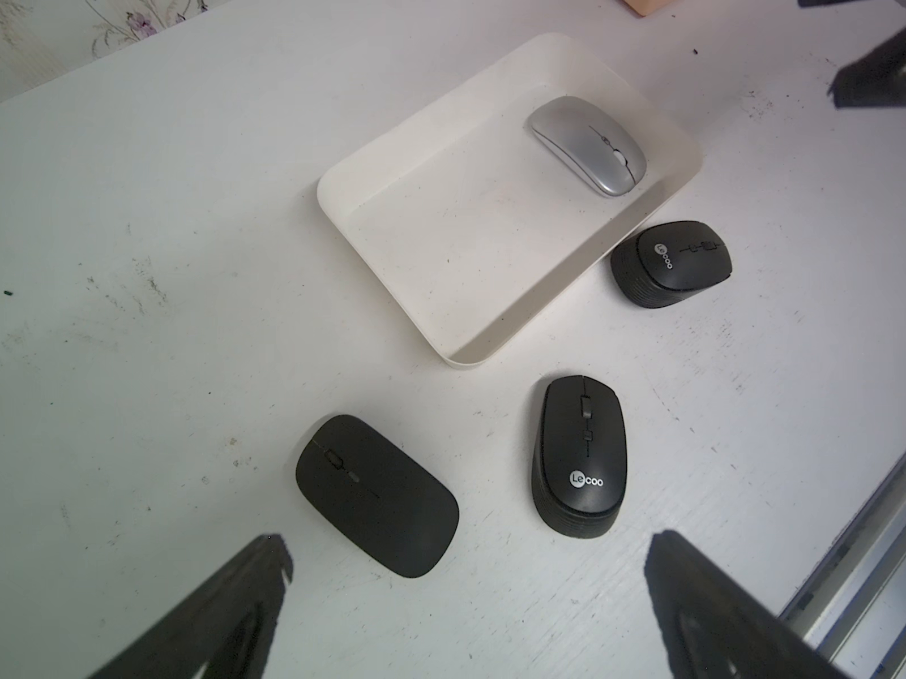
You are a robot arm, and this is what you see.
Q1. How should the gripper move laterally to back off from the black mouse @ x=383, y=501: to the right or to the left?
A1. right

Q2. Can you confirm whether the gripper is to the right of the logo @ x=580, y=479?
A2. no

